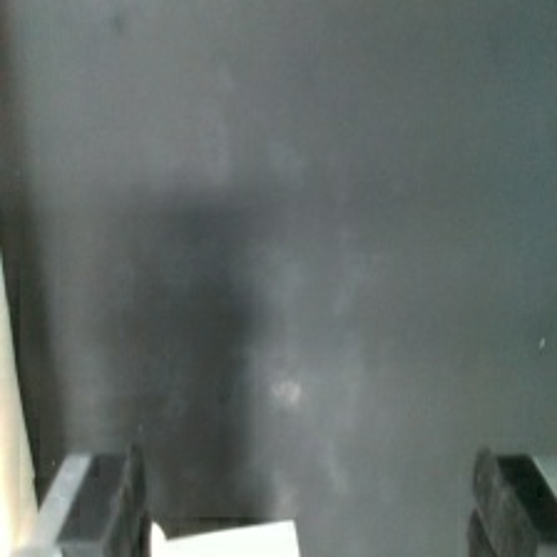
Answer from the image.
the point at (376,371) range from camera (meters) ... 0.21
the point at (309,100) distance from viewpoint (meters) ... 0.17
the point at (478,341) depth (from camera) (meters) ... 0.21
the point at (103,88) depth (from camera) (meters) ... 0.16
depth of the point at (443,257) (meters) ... 0.20
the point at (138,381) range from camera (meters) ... 0.18
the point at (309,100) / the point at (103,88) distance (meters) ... 0.08
